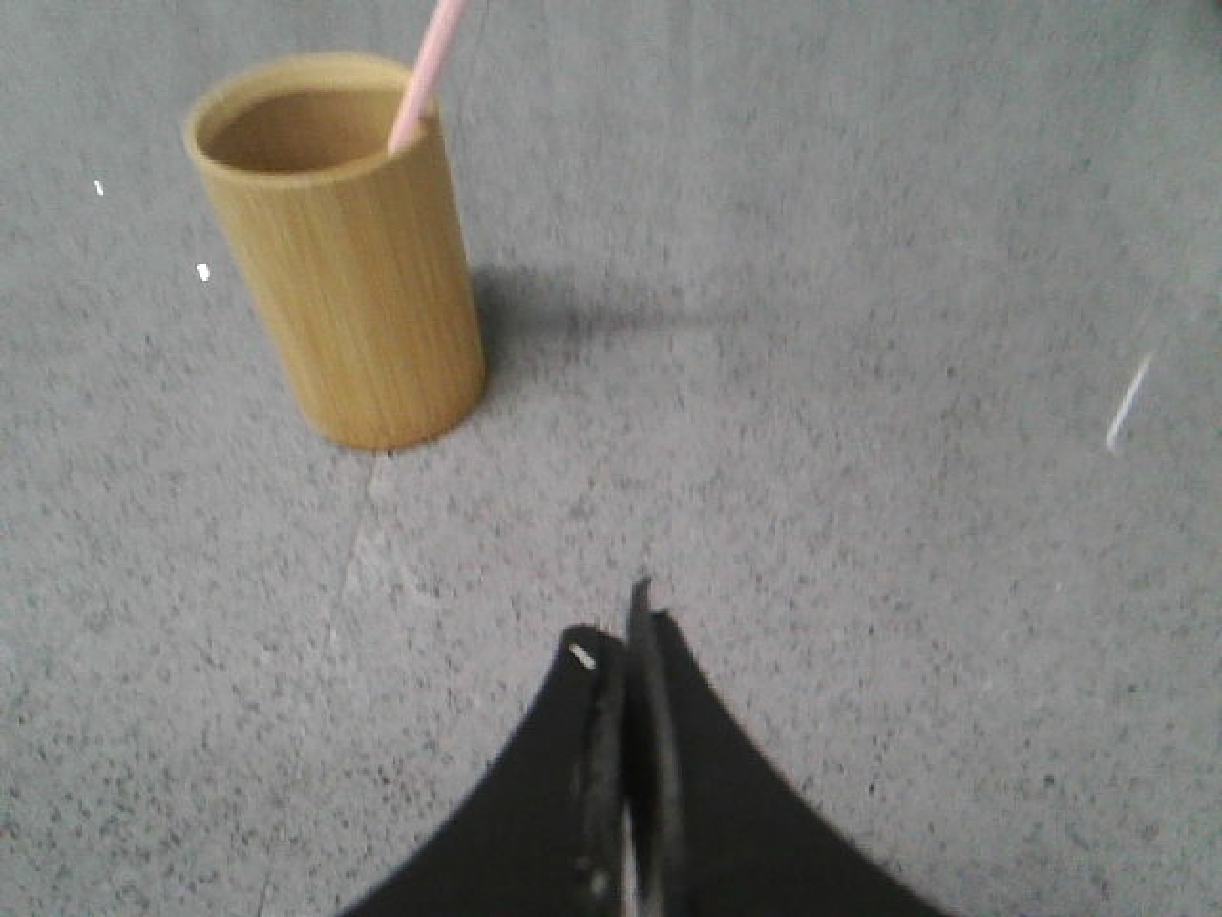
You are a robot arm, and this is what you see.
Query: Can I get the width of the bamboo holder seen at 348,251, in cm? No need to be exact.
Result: 8 cm
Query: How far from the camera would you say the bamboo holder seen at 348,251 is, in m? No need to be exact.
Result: 0.31 m
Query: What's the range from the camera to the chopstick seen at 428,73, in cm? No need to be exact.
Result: 29 cm
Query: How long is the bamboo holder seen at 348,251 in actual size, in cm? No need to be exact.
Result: 15 cm
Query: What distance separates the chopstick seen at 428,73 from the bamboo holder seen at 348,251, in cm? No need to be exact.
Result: 6 cm
